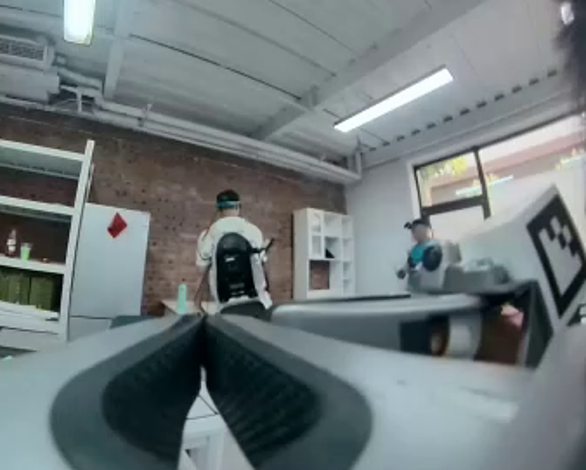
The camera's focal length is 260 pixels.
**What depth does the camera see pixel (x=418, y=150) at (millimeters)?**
3778 mm

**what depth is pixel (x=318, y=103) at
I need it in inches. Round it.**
97 in

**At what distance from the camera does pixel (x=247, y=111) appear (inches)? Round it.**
109 in

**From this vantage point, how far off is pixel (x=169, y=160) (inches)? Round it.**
98 in

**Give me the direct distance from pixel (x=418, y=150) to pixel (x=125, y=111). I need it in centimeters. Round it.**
384 cm

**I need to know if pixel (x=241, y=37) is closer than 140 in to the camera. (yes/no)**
Yes

